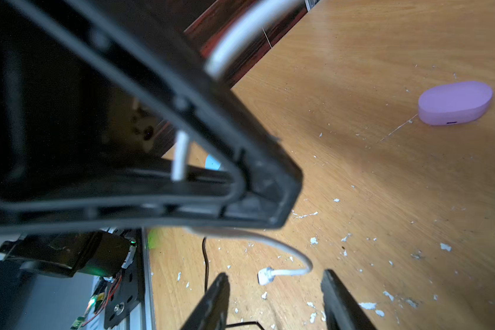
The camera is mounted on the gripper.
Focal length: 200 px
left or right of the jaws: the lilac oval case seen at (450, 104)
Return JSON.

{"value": "right"}

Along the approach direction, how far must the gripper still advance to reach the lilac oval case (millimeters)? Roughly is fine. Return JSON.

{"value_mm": 154}

